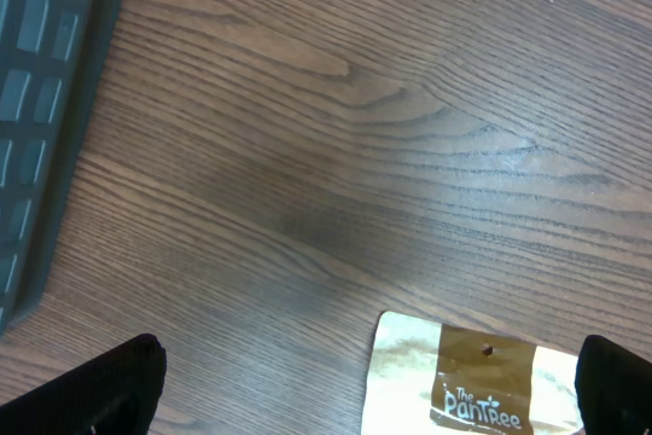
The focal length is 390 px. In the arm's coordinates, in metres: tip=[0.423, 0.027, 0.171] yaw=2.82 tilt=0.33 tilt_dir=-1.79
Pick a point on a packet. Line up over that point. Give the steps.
Packet: pixel (458, 380)
Going straight down, the gripper lands at: (372, 235)
Gap right in the picture: about 0.064 m
Gap up in the picture: about -0.105 m
Picture right, in the arm's axes = (cos(yaw), sin(yaw)) = (cos(2.82), sin(2.82)) = (-0.949, 0.316)
Picture up, in the arm's axes = (-sin(yaw), cos(yaw)) = (-0.316, -0.949)
Move = gap right * picture right + gap up * picture up = 0.064 * (-0.949, 0.316) + (-0.105) * (-0.316, -0.949) = (-0.028, 0.120) m
Goal = tip + move = (0.423, 0.027) + (-0.028, 0.120) = (0.395, 0.147) m
Length of the move = sqrt((-0.028)^2 + 0.120^2) = 0.123 m
Already lined up (within 0.02 m)? 0.123 >= 0.02, so no
